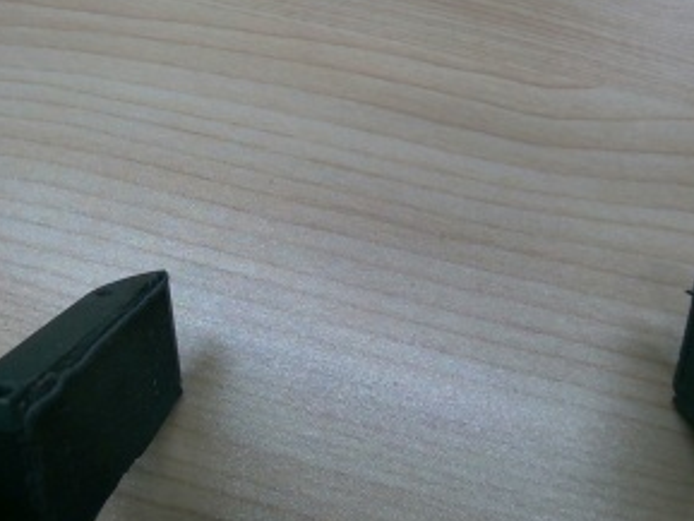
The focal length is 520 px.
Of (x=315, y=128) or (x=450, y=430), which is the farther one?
(x=315, y=128)

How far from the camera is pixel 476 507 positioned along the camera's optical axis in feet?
0.285

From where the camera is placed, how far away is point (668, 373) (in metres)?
0.094

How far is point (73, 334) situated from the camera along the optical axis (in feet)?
0.209

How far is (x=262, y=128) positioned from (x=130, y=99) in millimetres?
35

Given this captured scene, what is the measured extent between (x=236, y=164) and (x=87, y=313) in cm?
5.9

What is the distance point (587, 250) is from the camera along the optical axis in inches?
4.14

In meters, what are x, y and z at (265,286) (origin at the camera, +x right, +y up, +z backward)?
(-0.016, -0.005, -0.106)

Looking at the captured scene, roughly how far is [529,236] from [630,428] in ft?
0.135

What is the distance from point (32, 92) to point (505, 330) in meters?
0.126

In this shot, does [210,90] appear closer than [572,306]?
No

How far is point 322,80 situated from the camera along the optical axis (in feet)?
0.423

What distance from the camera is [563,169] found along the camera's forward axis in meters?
0.114

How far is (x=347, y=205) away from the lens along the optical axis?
0.372ft

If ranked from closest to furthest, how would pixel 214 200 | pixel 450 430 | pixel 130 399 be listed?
pixel 130 399 → pixel 450 430 → pixel 214 200

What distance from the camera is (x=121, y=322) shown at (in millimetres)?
68

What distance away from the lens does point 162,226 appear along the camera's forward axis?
11.4 cm

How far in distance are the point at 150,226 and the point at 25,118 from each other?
0.047m

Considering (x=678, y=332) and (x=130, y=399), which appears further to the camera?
(x=678, y=332)

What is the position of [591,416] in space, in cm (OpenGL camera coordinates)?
(4.4, -2.8, -9.2)

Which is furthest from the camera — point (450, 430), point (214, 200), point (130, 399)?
point (214, 200)

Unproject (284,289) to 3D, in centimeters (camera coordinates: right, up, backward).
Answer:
(-1.2, -0.6, -10.6)
